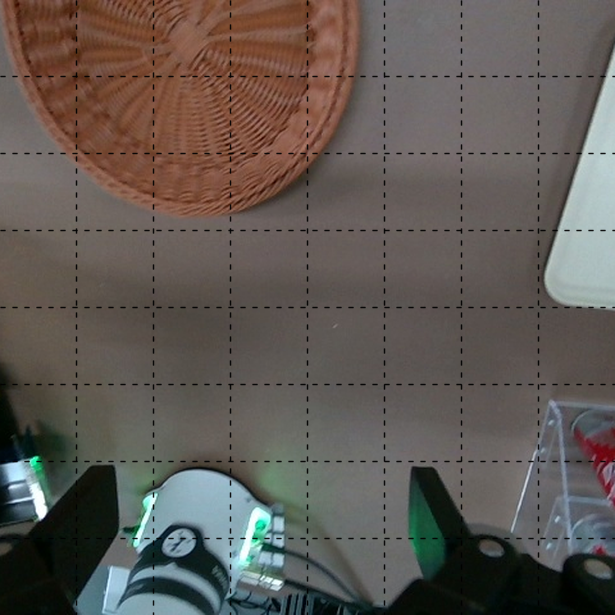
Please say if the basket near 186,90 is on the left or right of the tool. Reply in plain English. The basket near 186,90? left.
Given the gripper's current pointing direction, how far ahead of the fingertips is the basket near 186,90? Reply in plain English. 33.0 cm ahead.
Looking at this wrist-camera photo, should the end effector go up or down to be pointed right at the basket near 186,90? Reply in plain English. Direction: up.
